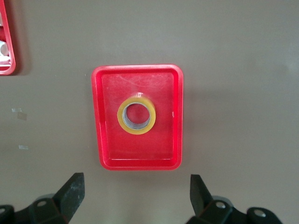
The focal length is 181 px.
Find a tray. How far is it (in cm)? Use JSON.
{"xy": [100, 154], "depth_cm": 58.4}
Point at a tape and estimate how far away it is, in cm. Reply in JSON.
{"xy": [136, 115], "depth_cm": 57.5}
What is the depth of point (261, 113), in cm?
55.7
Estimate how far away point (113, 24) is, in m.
0.512
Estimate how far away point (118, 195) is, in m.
0.651
